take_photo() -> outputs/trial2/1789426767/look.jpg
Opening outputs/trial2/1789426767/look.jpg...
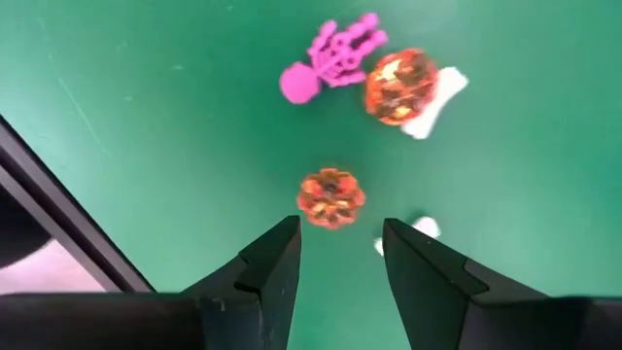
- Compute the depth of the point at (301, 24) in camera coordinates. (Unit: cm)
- The camera sees the point at (301, 24) at a depth of 9.1 cm.
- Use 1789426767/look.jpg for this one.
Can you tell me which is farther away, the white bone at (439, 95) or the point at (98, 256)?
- Seen from the camera, of the white bone at (439, 95) and the point at (98, 256) the further one is the point at (98, 256).
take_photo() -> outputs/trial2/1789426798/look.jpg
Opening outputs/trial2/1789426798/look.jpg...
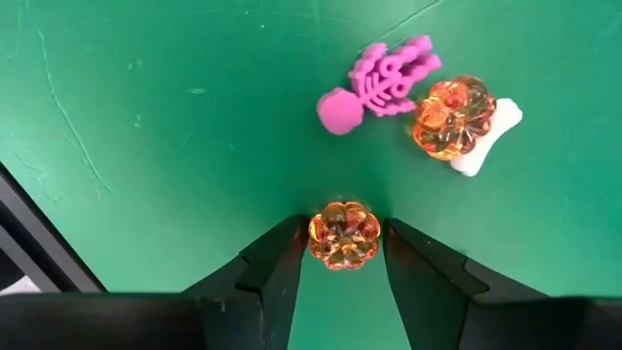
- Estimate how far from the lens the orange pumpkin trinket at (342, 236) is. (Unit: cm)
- Seen from the camera, the orange pumpkin trinket at (342, 236) lies at a depth of 9.3 cm.
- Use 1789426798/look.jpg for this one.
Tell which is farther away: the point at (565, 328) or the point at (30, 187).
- Of the two, the point at (565, 328) and the point at (30, 187), the farther is the point at (30, 187).
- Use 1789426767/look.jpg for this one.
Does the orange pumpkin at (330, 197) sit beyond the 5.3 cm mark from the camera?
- Yes
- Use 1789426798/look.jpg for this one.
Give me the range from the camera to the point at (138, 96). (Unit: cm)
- The point at (138, 96) appears at a camera distance of 8.1 cm.
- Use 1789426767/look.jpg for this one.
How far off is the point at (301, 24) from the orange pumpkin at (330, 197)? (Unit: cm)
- Straight-line distance, the orange pumpkin at (330, 197) to the point at (301, 24): 5.4 cm.
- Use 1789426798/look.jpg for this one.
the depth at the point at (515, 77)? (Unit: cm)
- The picture puts the point at (515, 77) at a depth of 8.4 cm.
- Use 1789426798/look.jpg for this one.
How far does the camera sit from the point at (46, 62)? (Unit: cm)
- Relative to the camera, the point at (46, 62) sits at a depth of 7.7 cm.
